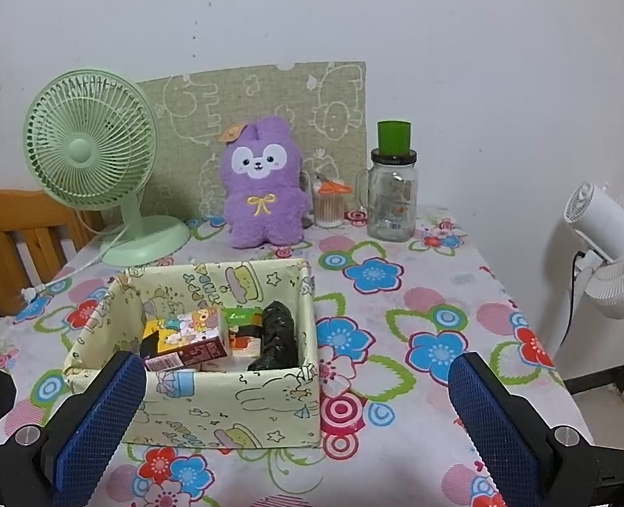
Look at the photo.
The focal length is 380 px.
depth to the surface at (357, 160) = 0.680 meters.
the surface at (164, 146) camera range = 0.659 meters.
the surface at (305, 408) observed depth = 0.254 meters.
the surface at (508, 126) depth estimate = 0.639 meters.
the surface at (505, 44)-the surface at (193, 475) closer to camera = The surface at (193, 475).
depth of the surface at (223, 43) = 0.572 meters.
